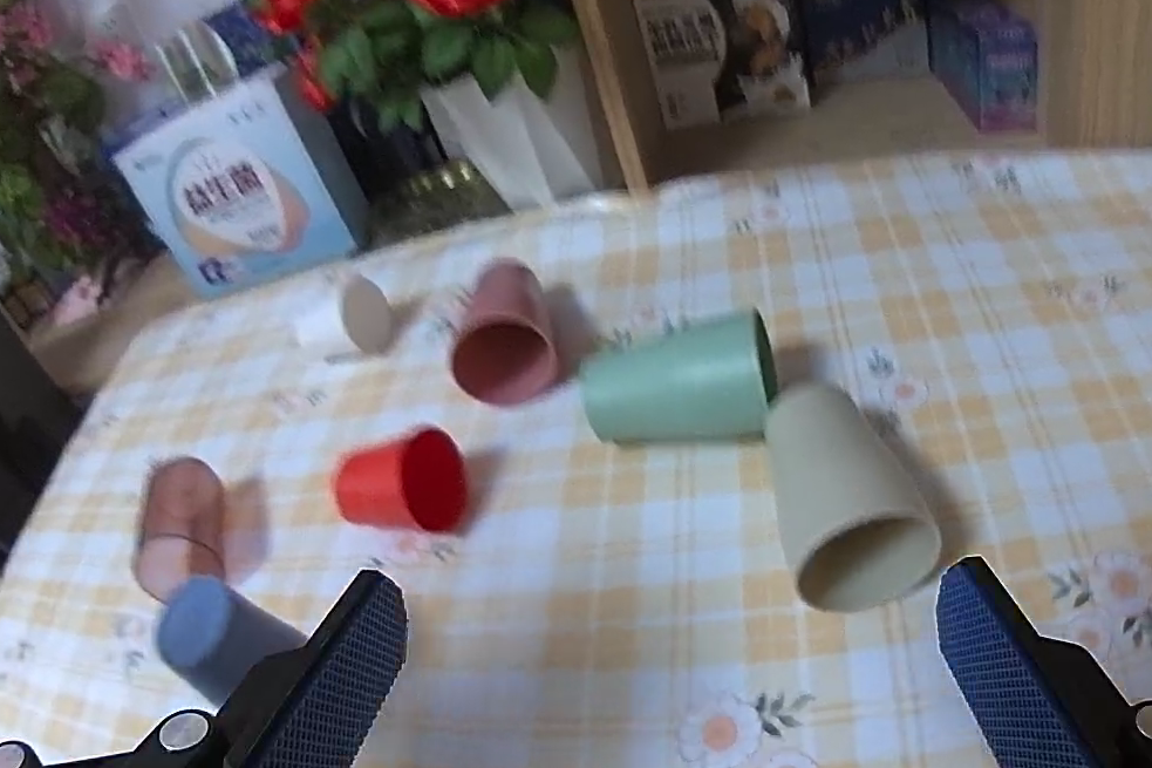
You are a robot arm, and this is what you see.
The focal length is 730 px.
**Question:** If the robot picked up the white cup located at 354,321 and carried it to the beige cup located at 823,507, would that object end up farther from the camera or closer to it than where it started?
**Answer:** closer

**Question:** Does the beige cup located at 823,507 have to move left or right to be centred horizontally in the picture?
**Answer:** left

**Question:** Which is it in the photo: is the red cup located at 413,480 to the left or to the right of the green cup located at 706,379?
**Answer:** left

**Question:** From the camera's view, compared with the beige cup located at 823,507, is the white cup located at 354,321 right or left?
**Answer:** left

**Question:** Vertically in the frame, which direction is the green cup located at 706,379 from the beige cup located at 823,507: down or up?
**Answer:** up

